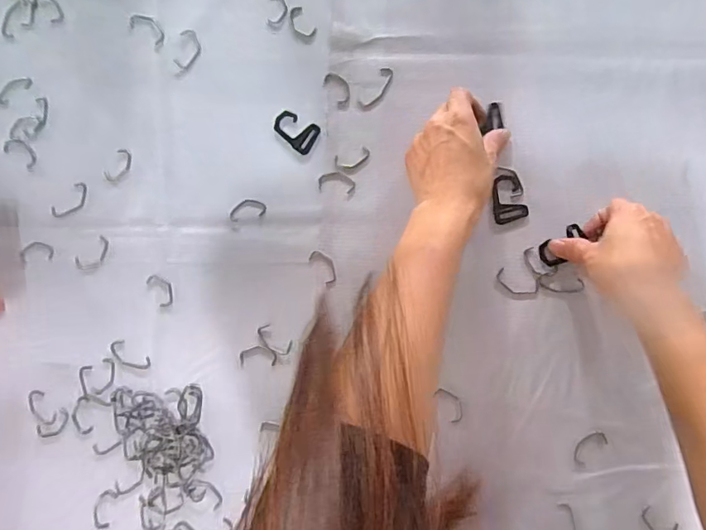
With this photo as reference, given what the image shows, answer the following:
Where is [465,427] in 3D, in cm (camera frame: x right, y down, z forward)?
(10.0, 14.4, 41.8)

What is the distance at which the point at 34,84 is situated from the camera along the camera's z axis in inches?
19.66

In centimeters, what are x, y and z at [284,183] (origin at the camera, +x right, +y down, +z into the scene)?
(-6.2, -7.5, 45.4)

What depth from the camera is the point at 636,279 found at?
308mm

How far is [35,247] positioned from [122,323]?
0.11m

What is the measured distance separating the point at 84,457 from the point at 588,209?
1.673 ft

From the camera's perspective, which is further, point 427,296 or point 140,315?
point 140,315

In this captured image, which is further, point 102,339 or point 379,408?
point 102,339

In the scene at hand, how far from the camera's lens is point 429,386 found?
0.27 metres

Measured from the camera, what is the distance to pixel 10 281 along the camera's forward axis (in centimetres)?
47.6

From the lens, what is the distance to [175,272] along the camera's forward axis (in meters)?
0.47

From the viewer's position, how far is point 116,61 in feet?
1.57

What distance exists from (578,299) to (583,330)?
2.8cm

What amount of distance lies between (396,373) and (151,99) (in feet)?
1.22

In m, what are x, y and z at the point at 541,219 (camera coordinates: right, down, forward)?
(0.169, -0.041, 0.415)

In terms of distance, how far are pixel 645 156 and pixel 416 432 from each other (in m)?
0.33

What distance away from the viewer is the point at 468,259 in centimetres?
42.3

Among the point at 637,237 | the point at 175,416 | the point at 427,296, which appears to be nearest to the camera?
the point at 427,296

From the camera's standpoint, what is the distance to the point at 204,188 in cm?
46.7

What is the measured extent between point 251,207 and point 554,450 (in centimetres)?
34.9

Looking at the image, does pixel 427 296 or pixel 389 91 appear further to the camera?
pixel 389 91

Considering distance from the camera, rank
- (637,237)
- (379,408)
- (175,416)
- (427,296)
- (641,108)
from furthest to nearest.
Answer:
1. (175,416)
2. (641,108)
3. (637,237)
4. (427,296)
5. (379,408)

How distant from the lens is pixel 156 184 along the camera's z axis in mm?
474
